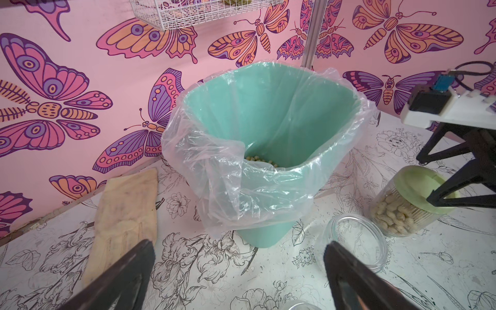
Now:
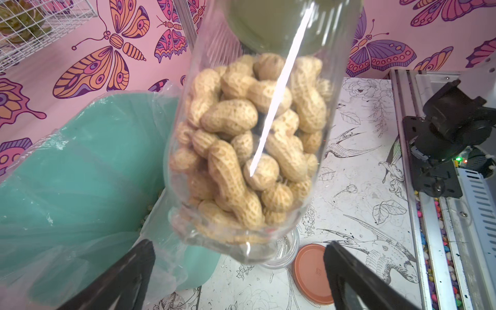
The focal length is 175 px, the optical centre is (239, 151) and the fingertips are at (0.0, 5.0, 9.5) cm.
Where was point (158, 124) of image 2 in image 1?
[294, 100]
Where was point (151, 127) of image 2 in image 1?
[283, 100]
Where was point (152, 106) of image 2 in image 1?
[304, 82]
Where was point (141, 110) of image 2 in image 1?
[286, 83]
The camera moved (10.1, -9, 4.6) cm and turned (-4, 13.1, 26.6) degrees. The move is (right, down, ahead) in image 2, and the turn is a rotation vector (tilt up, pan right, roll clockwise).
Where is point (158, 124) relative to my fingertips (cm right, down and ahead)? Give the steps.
In image 1: (294, 100)
Lens distortion: small
Without the rotation = (294, 100) rotated by (4, -13.1, -26.6) degrees = (224, 78)
Disparity in x = 224 - 158 = 66 px
Pixels from centre = 224 - 239 = -15 px
Depth = (focal length * move right - pixels from centre * move ahead) / disparity = (175 * 10.1 - (-15) * 4.6) / 66 = (1767.5 - (-69)) / 66 = 1836.5 / 66 = 27.8 cm
Right of the camera: about -13.0 cm
Down from the camera: about -4.1 cm
From the fingertips = (right, down, depth) - fingertips = (-13.0, -4.1, 27.8) - (0.0, 5.0, 9.5) = (-13.0, -9.1, 18.3) cm
Between the fingers? no
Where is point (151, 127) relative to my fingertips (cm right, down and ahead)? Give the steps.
In image 1: (283, 100)
Lens distortion: small
Without the rotation = (283, 100) rotated by (4, -13.1, -26.6) degrees = (214, 82)
Disparity in x = 214 - 151 = 63 px
Pixels from centre = 214 - 239 = -25 px
Depth = (focal length * move right - pixels from centre * move ahead) / disparity = (175 * 10.1 - (-25) * 4.6) / 63 = (1767.5 - (-115)) / 63 = 1882.5 / 63 = 29.9 cm
Right of the camera = (x - centre x) * depth / focal length = (151 - 239) * 29.9 / 175 = -15.0 cm
Down from the camera = (y - centre y) * depth / focal length = (127 - 151) * 29.9 / 175 = -4.1 cm
From the fingertips = (right, down, depth) - fingertips = (-15.0, -4.1, 29.9) - (0.0, 5.0, 9.5) = (-15.0, -9.1, 20.4) cm
Between the fingers? no
